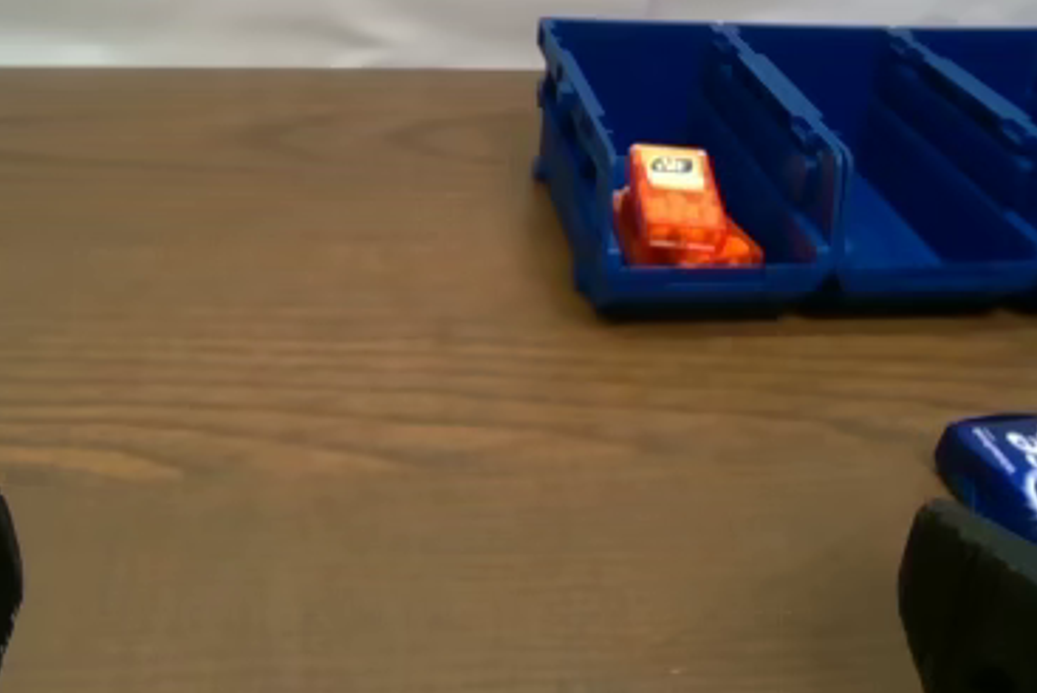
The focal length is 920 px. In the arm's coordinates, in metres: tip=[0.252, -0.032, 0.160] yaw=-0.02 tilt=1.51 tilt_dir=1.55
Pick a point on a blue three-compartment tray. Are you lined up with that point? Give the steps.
Blue three-compartment tray: pixel (959, 168)
Where the gripper would land if lowered straight down: below the picture
Error right in the picture ≈ 0.233 m
Error up in the picture ≈ 0.339 m
Picture right, in the arm's axes = (cos(yaw), sin(yaw)) = (cos(-0.02), sin(-0.02)) = (1.000, -0.020)
Picture up, in the arm's axes = (-sin(yaw), cos(yaw)) = (0.020, 1.000)
Move = error right × picture right + error up × picture up = 0.233 × (1.000, -0.020) + 0.339 × (0.020, 1.000) = (0.240, 0.334) m
Target = tip + move = (0.252, -0.032) + (0.240, 0.334) = (0.492, 0.302) m
Distance to move = √(0.240² + 0.334²) = 0.411 m
Lined up (within 0.02 m)? 0.411 ≥ 0.02, so no
